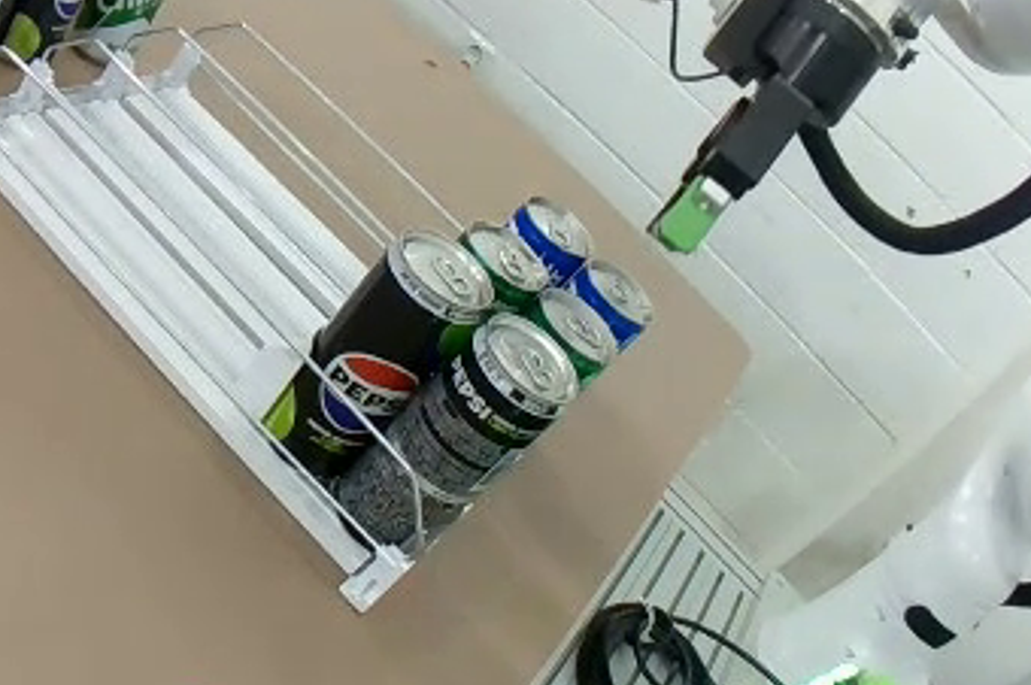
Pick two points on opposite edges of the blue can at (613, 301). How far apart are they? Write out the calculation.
Physical size ~ 4.9 cm
Edges: (580, 268), (640, 328)
Size in pixels = sqrt((640 - 580)**2 + (328 - 268)**2) = 85 px
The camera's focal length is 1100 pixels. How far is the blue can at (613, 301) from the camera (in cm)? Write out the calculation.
Depth = focal length * physical size / size in pixels = 1100 * 4.9 / 85 = 63.4 cm
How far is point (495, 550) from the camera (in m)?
0.639
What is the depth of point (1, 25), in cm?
66.9
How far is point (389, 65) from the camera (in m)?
1.046
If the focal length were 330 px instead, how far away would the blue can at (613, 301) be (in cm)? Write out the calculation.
Depth = focal length * physical size / size in pixels = 330 * 4.9 / 85 = 19.0 cm
